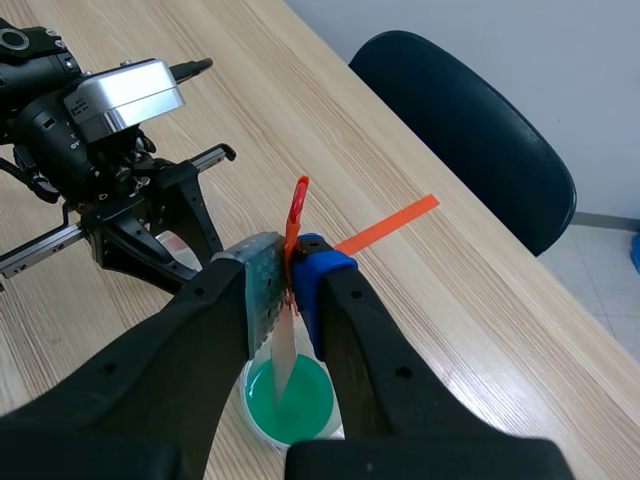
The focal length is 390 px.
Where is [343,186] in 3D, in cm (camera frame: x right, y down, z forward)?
(2.3, -6.8, 52.1)

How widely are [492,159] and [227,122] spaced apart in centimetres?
38.1

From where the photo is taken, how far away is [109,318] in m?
0.376

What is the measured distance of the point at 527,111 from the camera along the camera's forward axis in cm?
108.0

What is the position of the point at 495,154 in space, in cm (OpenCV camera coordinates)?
(24.5, -12.0, 56.3)

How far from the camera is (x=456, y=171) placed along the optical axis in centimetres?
59.7

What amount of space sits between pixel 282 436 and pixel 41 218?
1.106ft

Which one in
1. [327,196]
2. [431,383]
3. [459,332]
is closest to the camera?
[431,383]

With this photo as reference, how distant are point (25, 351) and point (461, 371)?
0.429 m

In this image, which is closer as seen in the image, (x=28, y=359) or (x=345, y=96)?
(x=28, y=359)

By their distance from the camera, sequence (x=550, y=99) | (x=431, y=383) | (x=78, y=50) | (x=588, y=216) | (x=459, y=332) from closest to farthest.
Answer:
(x=431, y=383)
(x=459, y=332)
(x=78, y=50)
(x=550, y=99)
(x=588, y=216)

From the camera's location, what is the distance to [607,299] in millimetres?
1423

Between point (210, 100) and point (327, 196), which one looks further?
point (210, 100)

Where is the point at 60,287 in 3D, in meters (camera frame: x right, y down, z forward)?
(-0.262, 0.049, 0.381)

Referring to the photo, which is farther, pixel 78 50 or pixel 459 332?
pixel 78 50

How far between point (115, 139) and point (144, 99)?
3.9 centimetres

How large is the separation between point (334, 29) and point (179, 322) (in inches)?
36.52

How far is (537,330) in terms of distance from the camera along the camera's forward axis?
18.56 inches

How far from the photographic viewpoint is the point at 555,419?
0.420 m

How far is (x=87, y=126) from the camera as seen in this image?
0.709 feet

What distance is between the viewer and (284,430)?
1.143ft

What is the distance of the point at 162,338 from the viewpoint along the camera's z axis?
0.230ft

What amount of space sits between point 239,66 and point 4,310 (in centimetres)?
44.0
